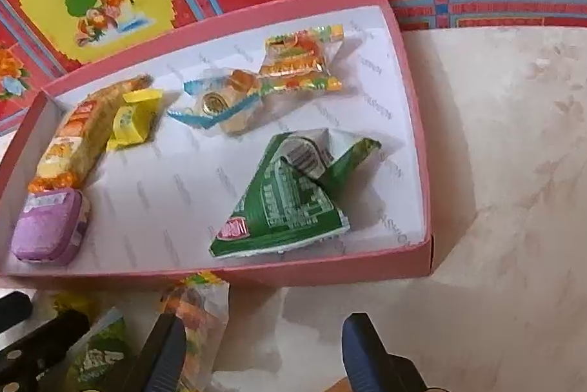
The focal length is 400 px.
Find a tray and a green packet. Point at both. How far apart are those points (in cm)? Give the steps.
Tray: pixel (162, 196), depth: about 21.2 cm
Green packet: pixel (284, 210), depth: about 14.3 cm
Difference in the image plane: about 6.4 cm
Depth difference = 21.2 - 14.3 = 6.9 cm
Straight-line distance = sqrt(difference in the image plane^2 + depth difference^2) = sqrt(6.4^2 + 6.9^2) = 9.4 cm
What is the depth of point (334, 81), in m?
0.186
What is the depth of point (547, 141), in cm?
15.0
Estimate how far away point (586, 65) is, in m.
0.158
